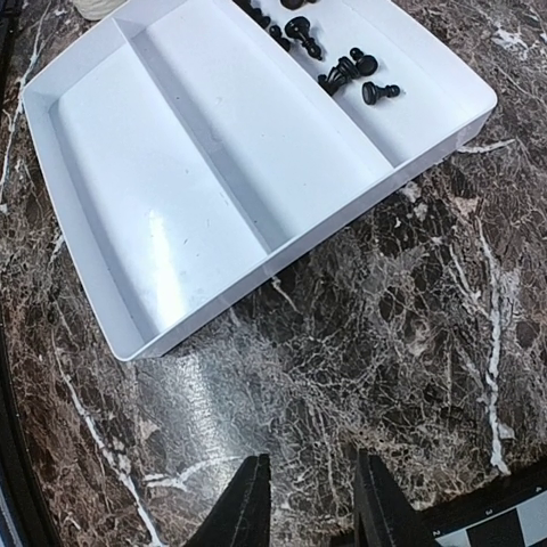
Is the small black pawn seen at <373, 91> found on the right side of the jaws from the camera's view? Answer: Yes.
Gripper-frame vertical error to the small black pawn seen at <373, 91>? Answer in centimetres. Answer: Up: 9.4 centimetres.
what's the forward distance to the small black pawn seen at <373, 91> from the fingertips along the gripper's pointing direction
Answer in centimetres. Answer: Approx. 19.6 centimetres.
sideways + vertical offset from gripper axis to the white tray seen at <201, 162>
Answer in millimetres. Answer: Left: 74 millimetres, up: 48 millimetres.
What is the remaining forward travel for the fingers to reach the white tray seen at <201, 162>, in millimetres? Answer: Approx. 192 millimetres.
